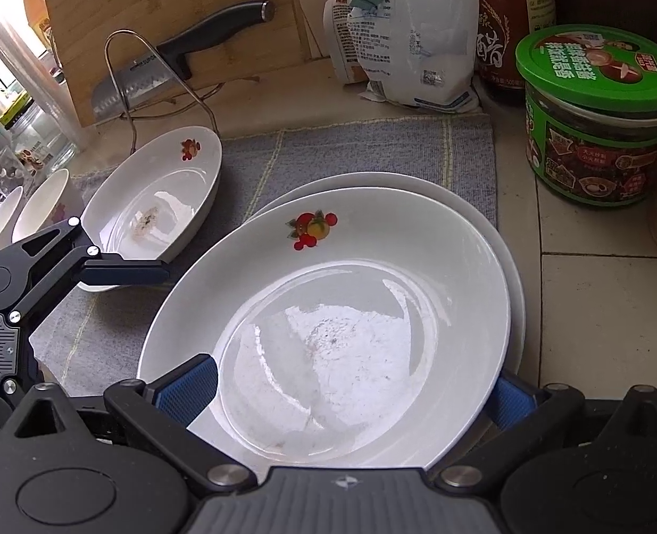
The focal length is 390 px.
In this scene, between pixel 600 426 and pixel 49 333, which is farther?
pixel 49 333

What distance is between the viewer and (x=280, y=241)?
0.680 ft

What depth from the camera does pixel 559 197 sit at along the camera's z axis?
8.30 inches

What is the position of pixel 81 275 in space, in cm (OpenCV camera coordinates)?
(-14.0, 0.5, 19.3)

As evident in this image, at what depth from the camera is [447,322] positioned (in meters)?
0.158

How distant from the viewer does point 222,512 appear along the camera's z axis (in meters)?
0.047

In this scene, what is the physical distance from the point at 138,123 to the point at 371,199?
45.4 cm

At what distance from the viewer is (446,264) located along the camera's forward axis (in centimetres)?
16.8

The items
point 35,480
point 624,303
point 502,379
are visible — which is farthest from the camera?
point 624,303

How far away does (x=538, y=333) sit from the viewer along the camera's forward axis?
177mm

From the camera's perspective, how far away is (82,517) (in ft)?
0.131

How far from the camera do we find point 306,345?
184 millimetres

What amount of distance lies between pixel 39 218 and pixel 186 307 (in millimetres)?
369

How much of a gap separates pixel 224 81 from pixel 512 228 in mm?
285

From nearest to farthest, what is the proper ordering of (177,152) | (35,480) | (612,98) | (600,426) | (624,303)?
(35,480), (600,426), (612,98), (624,303), (177,152)

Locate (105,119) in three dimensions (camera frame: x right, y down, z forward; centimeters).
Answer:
(-28.5, -18.5, 42.0)

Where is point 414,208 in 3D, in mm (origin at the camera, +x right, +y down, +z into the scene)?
(39, -27, 178)

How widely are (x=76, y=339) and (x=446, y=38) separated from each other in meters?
0.381

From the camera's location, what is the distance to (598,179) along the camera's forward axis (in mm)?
177

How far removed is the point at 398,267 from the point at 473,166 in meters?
0.108

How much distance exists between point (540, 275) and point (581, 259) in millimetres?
27

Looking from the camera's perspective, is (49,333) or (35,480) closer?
(35,480)
